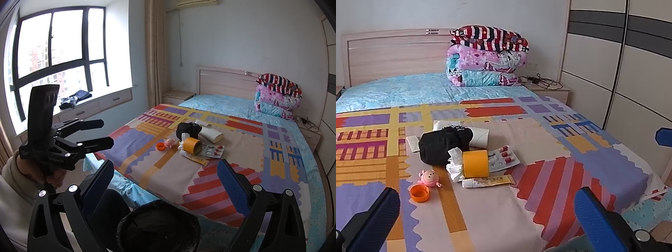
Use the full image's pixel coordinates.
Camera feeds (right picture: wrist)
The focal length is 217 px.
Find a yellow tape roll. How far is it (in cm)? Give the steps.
Location: (476, 164)
Opposite edges: (474, 150), (476, 178)
Apparent size = √((476 − 474)² + (178 − 150)²) = 28 px
True size ≈ 4.5 cm
Distance from the camera = focal length × true size / apparent size = 217 × 4.5 / 28 = 34.9 cm
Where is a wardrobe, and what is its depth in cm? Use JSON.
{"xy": [634, 29], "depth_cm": 147.6}
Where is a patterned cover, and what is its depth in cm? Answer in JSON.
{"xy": [489, 217], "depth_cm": 30.2}
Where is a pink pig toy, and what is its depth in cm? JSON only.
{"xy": [429, 178], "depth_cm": 33.0}
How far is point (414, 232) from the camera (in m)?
0.259
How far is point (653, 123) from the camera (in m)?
1.449
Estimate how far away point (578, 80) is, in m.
2.275
